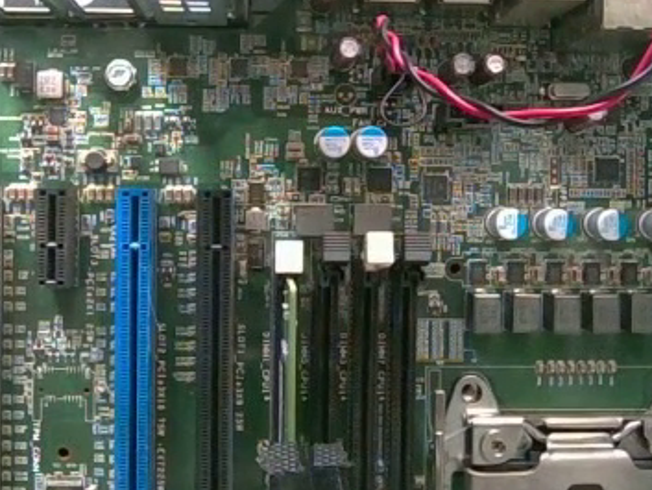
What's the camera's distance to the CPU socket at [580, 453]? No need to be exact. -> Depth: 8 inches.
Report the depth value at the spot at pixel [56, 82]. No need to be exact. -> Roughly 7 inches from the viewpoint.
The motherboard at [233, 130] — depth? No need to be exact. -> Around 8 inches.
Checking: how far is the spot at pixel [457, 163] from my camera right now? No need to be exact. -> Somewhere near 8 inches.
